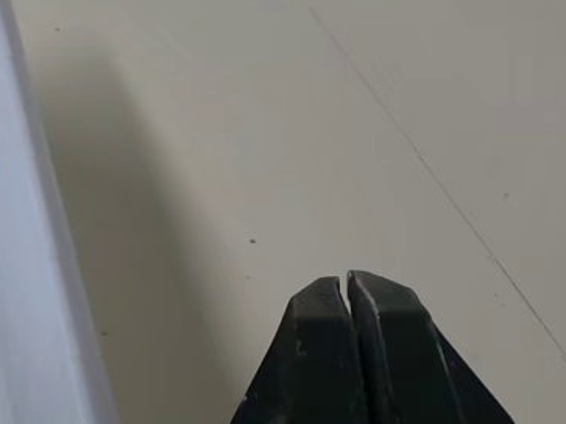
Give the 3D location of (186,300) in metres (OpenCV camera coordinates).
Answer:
(-0.028, 0.026, 0.180)

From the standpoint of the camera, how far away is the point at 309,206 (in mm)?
207

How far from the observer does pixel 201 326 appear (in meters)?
0.176

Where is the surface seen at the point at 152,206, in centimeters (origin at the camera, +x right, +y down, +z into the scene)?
(-4.2, -0.2, 19.7)

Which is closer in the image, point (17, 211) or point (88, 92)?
point (17, 211)

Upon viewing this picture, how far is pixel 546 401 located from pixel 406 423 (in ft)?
0.462

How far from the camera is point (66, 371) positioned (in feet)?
0.237

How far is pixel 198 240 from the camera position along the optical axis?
0.193 metres

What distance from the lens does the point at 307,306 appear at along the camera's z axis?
81 millimetres

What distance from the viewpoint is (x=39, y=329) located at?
7.5cm

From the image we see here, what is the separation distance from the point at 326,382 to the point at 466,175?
17.3cm

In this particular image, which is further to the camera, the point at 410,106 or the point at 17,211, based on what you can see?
the point at 410,106

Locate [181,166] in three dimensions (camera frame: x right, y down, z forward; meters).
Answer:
(-0.034, -0.015, 0.207)

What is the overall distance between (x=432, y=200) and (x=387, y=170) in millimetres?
19

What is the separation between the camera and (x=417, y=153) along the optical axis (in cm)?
22.8

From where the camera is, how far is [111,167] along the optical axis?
0.665ft

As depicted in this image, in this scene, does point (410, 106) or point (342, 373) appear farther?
point (410, 106)

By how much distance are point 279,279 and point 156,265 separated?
0.037 meters

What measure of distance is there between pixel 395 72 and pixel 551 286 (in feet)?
0.336

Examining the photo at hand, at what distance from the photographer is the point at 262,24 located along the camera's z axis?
253mm
